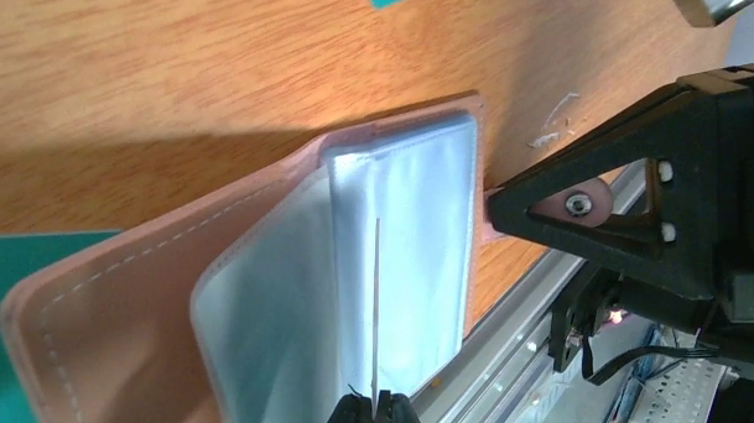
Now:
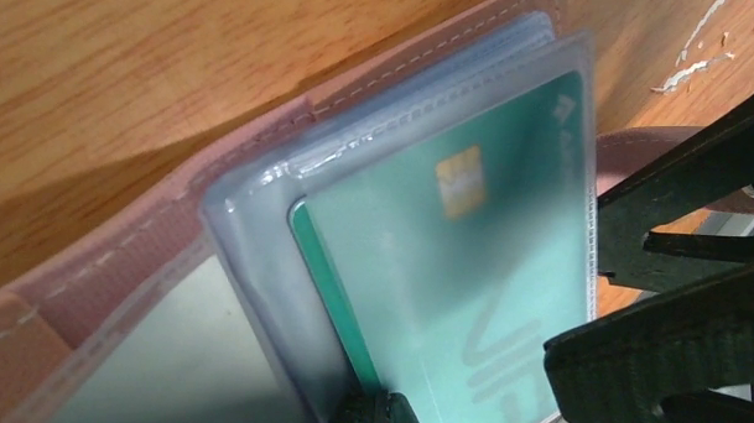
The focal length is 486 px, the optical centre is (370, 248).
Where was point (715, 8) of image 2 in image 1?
[562, 102]
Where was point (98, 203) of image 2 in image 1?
[278, 145]
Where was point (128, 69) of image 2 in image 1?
[305, 83]
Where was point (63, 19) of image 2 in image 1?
[290, 57]
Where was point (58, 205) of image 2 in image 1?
[264, 142]
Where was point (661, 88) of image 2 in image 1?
[532, 144]
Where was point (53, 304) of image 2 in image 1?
[250, 192]
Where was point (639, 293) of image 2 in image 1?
[514, 282]
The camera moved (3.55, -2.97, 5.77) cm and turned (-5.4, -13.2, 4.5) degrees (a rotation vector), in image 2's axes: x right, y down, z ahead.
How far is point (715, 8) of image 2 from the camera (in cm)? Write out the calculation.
In image 1: (562, 102)
Lens distortion: small
Corrected for the turn = (562, 102) rotated by (5.4, 13.2, -4.5) degrees = (701, 5)
Shift in x = 701 - 715 = -14 px
Pixels from centre = 701 - 370 = 331 px
Depth = (focal length × move right - pixels from centre × move ahead) / shift = (486 × 3.55 - 331 × 5.77) / (-14) = (1725.3 - 1909.87) / (-14) = -184.57 / (-14) = 13.2 cm
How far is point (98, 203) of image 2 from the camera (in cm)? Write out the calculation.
In image 1: (278, 145)
Lens distortion: small
Corrected for the turn = (278, 145) rotated by (5.4, 13.2, -4.5) degrees = (381, 102)
Shift in x = 381 - 98 = 283 px
Pixels from centre = 381 - 370 = 11 px
Depth = (focal length × move right - pixels from centre × move ahead) / shift = (486 × 3.55 - 11 × 5.77) / 283 = (1725.3 - 63.47) / 283 = 1661.83 / 283 = 5.9 cm
